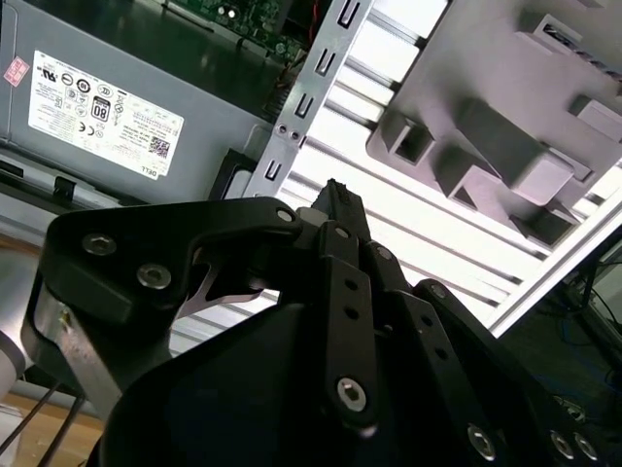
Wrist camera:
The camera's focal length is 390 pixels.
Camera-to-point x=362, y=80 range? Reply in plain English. It's about 33.8 cm away.
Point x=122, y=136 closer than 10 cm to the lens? No
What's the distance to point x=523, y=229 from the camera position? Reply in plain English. Looks like 37.6 cm.
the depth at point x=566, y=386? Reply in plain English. I'd estimate 176.3 cm.
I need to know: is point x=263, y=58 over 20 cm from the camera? Yes
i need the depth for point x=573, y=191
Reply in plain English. About 37.7 cm from the camera.
